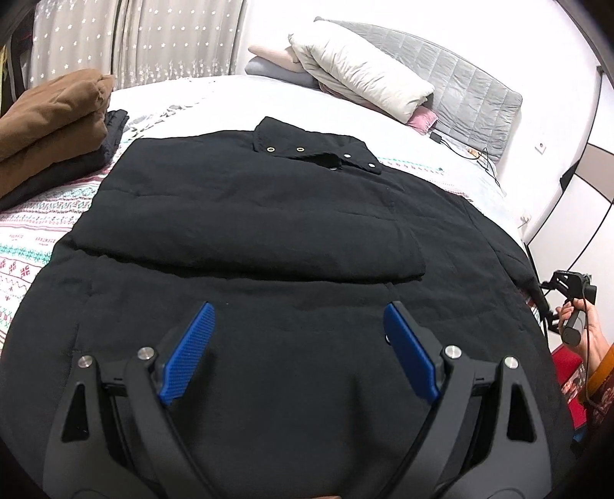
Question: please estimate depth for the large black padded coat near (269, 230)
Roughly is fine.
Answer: about 192 mm

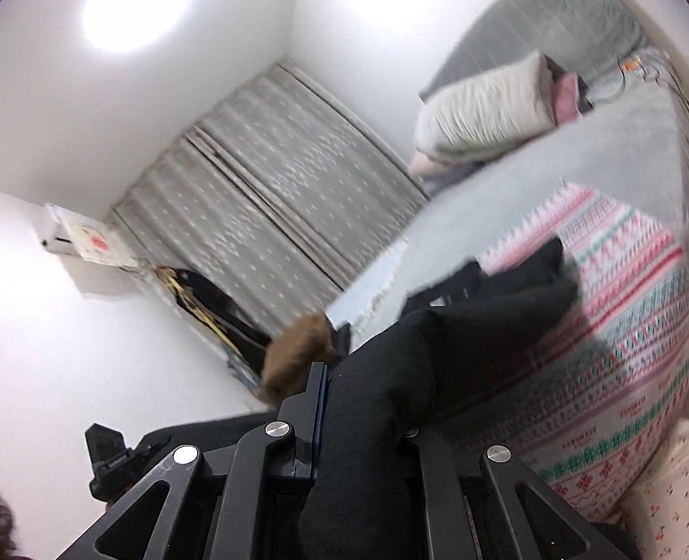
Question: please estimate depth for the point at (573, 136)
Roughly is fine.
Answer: about 717 mm

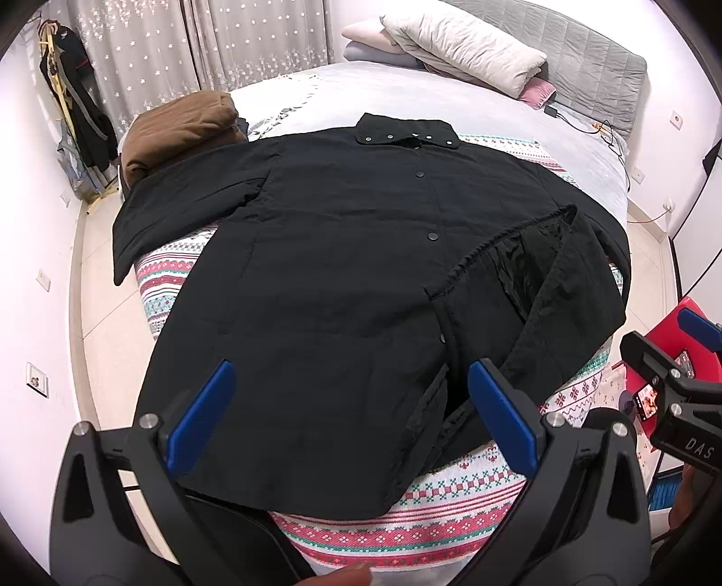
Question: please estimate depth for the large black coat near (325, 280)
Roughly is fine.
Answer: about 307 mm

